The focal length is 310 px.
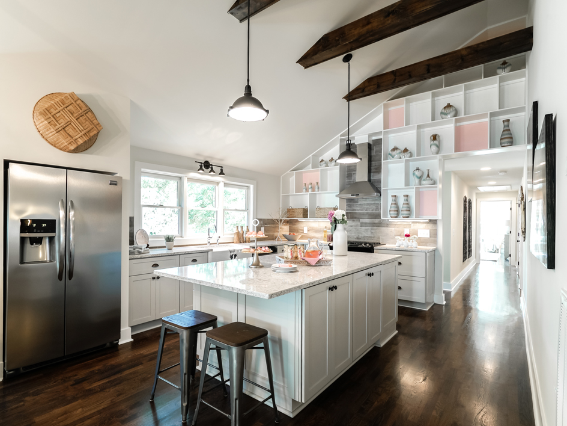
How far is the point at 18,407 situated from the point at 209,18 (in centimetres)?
348

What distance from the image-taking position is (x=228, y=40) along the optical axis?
10.3 feet

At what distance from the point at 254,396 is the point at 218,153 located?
3.78 m

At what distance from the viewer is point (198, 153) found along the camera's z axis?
4.95m

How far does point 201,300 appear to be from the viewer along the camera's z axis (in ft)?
8.75

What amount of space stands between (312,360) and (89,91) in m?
3.22

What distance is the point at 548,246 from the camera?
1.43m

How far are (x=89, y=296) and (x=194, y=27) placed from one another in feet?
9.08

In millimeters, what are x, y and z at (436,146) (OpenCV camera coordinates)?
(2438, -1060, 4917)

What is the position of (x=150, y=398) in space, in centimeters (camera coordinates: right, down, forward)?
(-98, 136, 224)

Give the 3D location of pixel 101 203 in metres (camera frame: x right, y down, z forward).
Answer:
(-1.82, -0.09, 3.03)

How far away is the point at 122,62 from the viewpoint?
2961mm

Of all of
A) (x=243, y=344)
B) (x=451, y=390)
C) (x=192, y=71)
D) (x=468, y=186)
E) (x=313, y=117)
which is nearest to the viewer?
(x=243, y=344)

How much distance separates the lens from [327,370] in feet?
7.54

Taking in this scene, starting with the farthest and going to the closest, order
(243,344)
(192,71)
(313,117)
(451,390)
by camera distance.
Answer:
1. (313,117)
2. (192,71)
3. (451,390)
4. (243,344)

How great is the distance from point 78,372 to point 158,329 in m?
1.15

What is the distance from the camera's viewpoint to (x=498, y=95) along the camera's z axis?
177 inches

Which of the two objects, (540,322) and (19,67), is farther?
(19,67)

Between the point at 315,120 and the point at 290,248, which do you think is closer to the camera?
the point at 290,248

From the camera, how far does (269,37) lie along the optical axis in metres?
3.32

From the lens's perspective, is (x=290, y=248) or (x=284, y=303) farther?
(x=290, y=248)

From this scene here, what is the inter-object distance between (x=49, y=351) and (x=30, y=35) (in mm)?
2676

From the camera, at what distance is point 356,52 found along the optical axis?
405cm
